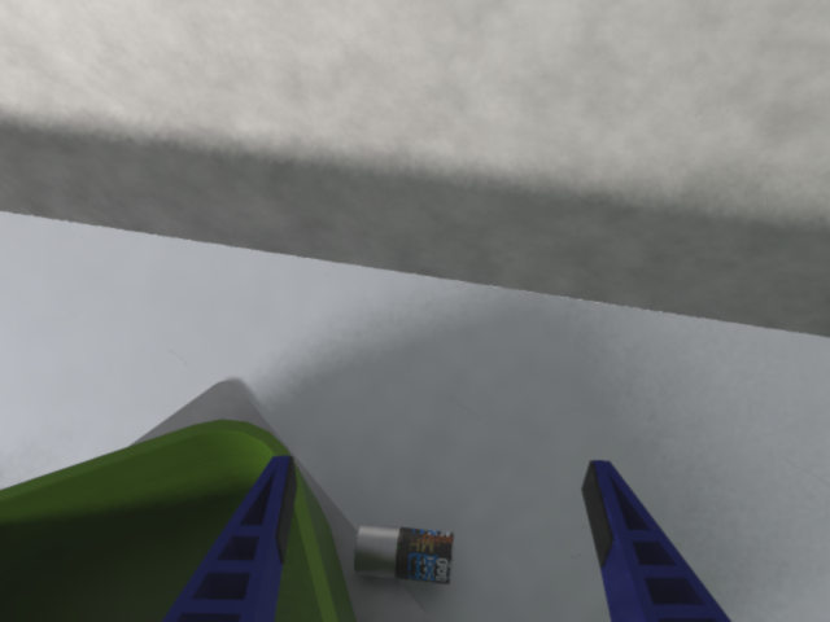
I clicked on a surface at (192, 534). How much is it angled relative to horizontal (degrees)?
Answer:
0
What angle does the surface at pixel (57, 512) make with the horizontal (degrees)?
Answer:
90
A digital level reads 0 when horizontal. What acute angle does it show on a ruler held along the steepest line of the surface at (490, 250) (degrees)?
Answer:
90
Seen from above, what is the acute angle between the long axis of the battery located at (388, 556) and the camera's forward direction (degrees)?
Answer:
79
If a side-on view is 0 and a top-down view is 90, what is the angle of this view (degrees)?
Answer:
56
